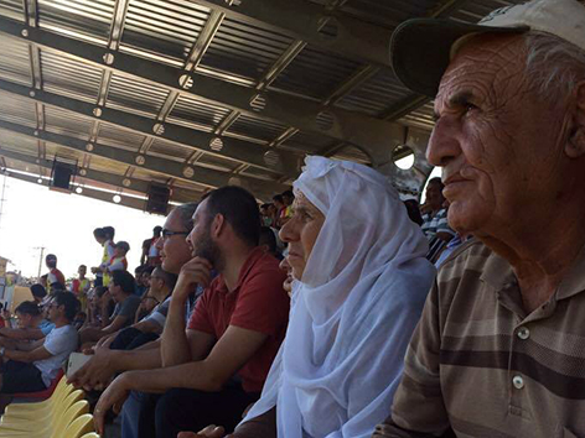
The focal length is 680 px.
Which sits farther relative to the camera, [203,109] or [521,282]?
[203,109]

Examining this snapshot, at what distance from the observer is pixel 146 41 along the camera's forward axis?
34.0ft

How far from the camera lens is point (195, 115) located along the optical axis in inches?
549

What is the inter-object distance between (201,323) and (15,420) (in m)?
2.93

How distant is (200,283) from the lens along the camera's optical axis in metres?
3.28

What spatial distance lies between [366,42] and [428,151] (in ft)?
23.7

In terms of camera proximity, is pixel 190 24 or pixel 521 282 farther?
pixel 190 24

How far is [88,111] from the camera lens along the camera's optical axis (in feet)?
46.2

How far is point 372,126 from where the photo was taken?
37.7 feet

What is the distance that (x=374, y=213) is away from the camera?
221 centimetres

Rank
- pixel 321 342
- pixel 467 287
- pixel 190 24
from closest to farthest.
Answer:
pixel 467 287, pixel 321 342, pixel 190 24

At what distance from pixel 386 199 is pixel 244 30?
7580 mm

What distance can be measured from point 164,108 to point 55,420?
9713mm

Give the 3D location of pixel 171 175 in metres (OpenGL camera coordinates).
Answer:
(-3.26, 1.19, -18.44)

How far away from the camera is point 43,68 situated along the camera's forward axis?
12914mm

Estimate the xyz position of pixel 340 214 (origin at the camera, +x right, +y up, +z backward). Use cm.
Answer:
(16, 1, -224)

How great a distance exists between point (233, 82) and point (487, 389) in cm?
1041

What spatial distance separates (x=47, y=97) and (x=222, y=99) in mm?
4854

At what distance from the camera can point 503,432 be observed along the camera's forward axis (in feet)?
3.86

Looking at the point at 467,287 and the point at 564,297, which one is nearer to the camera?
the point at 564,297

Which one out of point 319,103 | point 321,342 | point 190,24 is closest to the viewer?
point 321,342

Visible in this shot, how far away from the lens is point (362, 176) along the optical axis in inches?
91.3

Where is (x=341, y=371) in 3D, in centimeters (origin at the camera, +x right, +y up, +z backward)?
(14, -42, -188)
